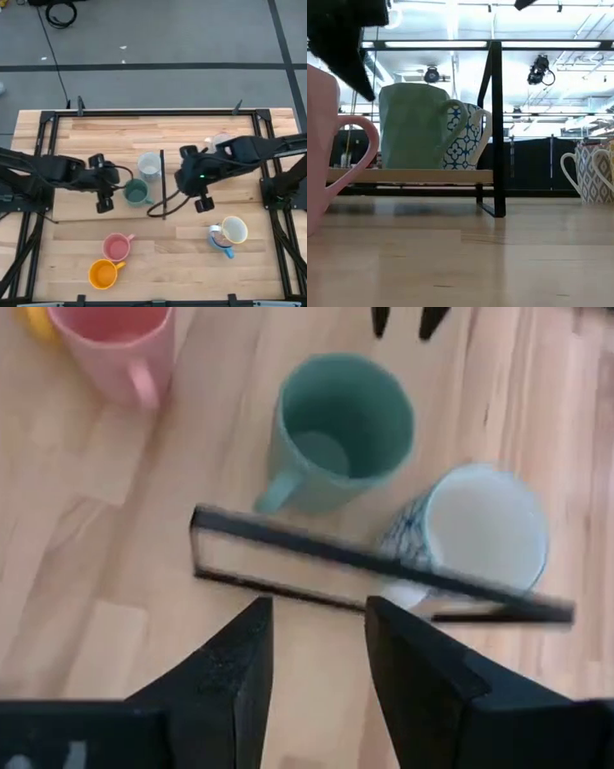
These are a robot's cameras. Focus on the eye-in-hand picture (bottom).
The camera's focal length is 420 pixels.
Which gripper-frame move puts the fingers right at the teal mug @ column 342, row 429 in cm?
Right by 4.0 cm, up by 1.9 cm, forward by 27.8 cm
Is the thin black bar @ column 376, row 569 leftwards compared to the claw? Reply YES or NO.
NO
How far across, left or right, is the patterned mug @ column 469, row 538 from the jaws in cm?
Right by 10.3 cm
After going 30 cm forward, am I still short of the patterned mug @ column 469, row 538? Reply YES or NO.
NO
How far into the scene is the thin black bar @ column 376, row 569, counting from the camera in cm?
19.6 cm
